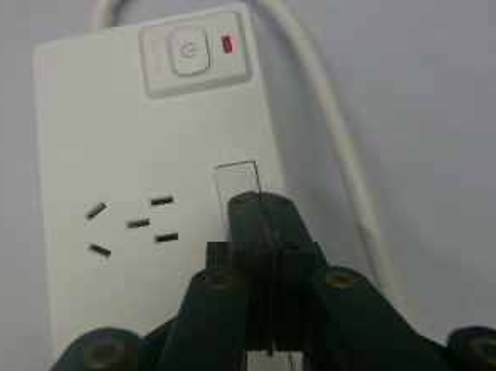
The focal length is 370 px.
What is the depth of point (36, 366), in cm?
14.2
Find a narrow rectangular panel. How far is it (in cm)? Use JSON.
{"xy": [236, 180], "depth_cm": 12.2}
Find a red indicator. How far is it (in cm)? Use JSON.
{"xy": [229, 44], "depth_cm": 12.9}
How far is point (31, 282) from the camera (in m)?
0.15
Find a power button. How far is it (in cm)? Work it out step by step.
Position in the image: (182, 52)
Edge pixels: (169, 54), (208, 48)
Size in the image = sqrt((208 - 169)^2 + (54 - 48)^2) = 39 px
Physical size ≈ 1.4 cm
Depth = focal length * physical size / size in the image = 370 * 1.4 / 39 = 13.3 cm
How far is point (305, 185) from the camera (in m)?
0.14
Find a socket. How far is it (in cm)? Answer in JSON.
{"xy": [131, 224], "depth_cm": 12.3}
